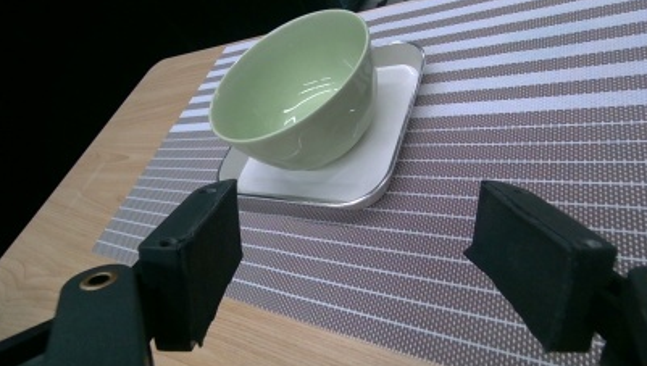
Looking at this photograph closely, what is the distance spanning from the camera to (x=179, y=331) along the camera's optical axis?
0.072 meters

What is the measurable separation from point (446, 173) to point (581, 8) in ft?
0.507

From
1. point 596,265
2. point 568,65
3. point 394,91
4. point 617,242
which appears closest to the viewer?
point 596,265

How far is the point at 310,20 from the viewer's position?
0.869 ft

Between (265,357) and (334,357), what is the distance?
0.044 meters

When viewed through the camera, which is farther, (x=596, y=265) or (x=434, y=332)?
(x=434, y=332)

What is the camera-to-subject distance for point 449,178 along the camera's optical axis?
0.210m

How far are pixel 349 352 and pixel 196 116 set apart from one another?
31.6 centimetres

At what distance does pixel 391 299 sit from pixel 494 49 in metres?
0.194

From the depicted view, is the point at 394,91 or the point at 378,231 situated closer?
the point at 378,231

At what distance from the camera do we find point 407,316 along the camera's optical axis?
0.582 feet

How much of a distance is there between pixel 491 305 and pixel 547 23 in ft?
0.668

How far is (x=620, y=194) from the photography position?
0.538 ft

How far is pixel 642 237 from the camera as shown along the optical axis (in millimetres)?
151

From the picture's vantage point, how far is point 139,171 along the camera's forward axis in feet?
1.281

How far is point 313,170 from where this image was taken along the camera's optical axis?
0.821ft

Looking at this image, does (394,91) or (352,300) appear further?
(394,91)

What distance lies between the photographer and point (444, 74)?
0.260m

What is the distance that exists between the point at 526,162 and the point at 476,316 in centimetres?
9.1

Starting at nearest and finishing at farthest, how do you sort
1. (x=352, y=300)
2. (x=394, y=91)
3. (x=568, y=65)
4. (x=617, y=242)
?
(x=617, y=242)
(x=352, y=300)
(x=568, y=65)
(x=394, y=91)

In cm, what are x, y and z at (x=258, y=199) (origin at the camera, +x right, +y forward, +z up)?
(-4.6, 24.9, -1.1)

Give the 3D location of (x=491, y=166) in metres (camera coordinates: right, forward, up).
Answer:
(0.098, 0.202, 0.009)

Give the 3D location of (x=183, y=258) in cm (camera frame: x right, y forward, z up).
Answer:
(-2.7, 6.8, -1.5)
